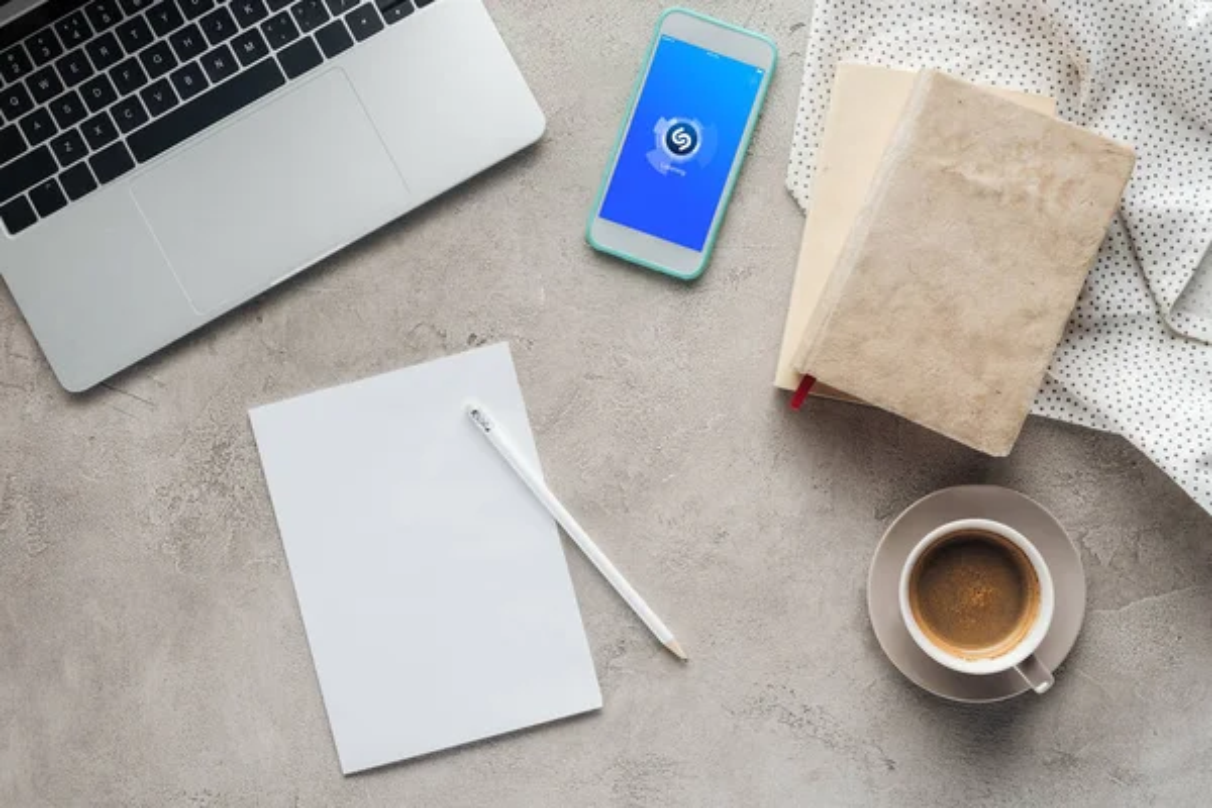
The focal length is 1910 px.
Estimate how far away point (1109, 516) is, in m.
1.066
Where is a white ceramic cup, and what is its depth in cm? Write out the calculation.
Pixel: (1019, 649)
Edge pixels: (936, 530), (1043, 691)
Apparent size = sqrt((1043 - 936)**2 + (691 - 530)**2) = 193 px
Actual size ~ 10.3 cm
Depth = focal length * actual size / apparent size = 1910 * 10.3 / 193 = 101.9 cm
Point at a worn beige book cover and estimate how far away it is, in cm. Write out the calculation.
Pixel: (964, 261)
Edge pixels: (895, 411), (1037, 112)
Apparent size = sqrt((1037 - 895)**2 + (411 - 112)**2) = 331 px
Actual size ~ 17.4 cm
Depth = focal length * actual size / apparent size = 1910 * 17.4 / 331 = 100.4 cm
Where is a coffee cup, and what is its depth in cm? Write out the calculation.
Pixel: (980, 600)
Edge pixels: (928, 534), (1047, 689)
Apparent size = sqrt((1047 - 928)**2 + (689 - 534)**2) = 195 px
Actual size ~ 10.7 cm
Depth = focal length * actual size / apparent size = 1910 * 10.7 / 195 = 104.8 cm
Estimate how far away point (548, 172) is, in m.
1.064
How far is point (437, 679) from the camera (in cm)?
106.1
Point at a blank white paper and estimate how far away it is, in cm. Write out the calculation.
Pixel: (423, 562)
Edge pixels: (366, 380), (475, 736)
Apparent size = sqrt((475 - 366)**2 + (736 - 380)**2) = 372 px
Actual size ~ 20.6 cm
Depth = focal length * actual size / apparent size = 1910 * 20.6 / 372 = 105.8 cm
